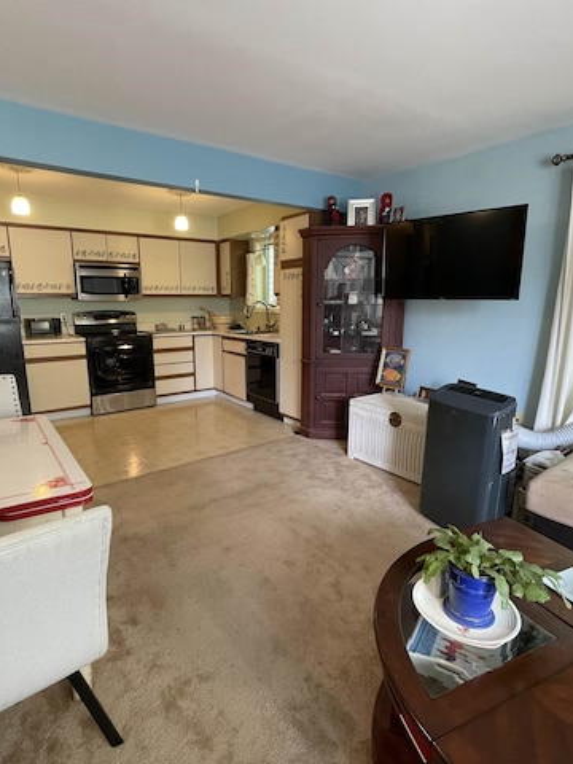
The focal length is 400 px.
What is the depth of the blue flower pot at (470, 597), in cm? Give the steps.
Opposite edges: (450, 564), (492, 625)
Real span ≈ 19.3 cm
Span in the image = √((492 − 450)² + (625 − 564)²) = 74 px
Depth = focal length × real span / span in the image = 400 × 19.3 / 74 = 104.3 cm
